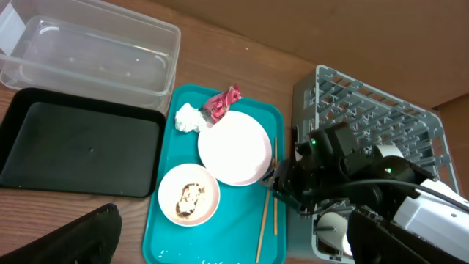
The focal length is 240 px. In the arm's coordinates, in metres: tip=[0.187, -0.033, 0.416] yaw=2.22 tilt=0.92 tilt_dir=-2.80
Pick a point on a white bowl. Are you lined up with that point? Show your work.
White bowl: at (187, 173)
Spot straight below the gripper: (152, 229)
Offset right in the picture: about 0.054 m
Offset up in the picture: about 0.109 m
Picture right, in the arm's axes = (cos(yaw), sin(yaw)) = (cos(2.22), sin(2.22)) = (-0.605, 0.797)
Picture up, in the arm's axes = (-sin(yaw), cos(yaw)) = (-0.797, -0.605)
Move = offset right * picture right + offset up * picture up = 0.054 * (-0.605, 0.797) + 0.109 * (-0.797, -0.605) = (-0.120, -0.023) m
Target = tip + move = (0.187, -0.033) + (-0.120, -0.023) = (0.067, -0.056) m
Distance to move = sqrt((-0.120)^2 + (-0.023)^2) = 0.122 m
Lined up (within 0.02 m)? 0.122 >= 0.02, so no
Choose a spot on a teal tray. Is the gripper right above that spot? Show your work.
Teal tray: at (218, 242)
Spot straight below the gripper: (152, 229)
Offset right in the picture: about 0.136 m
Offset up in the picture: about -0.021 m
Picture right, in the arm's axes = (cos(yaw), sin(yaw)) = (cos(2.22), sin(2.22)) = (-0.605, 0.797)
Picture up, in the arm's axes = (-sin(yaw), cos(yaw)) = (-0.797, -0.605)
Move = offset right * picture right + offset up * picture up = 0.136 * (-0.605, 0.797) + (-0.021) * (-0.797, -0.605) = (-0.066, 0.121) m
Target = tip + move = (0.187, -0.033) + (-0.066, 0.121) = (0.121, 0.088) m
Distance to move = sqrt((-0.066)^2 + 0.121^2) = 0.138 m
Lined up (within 0.02 m)? 0.138 >= 0.02, so no
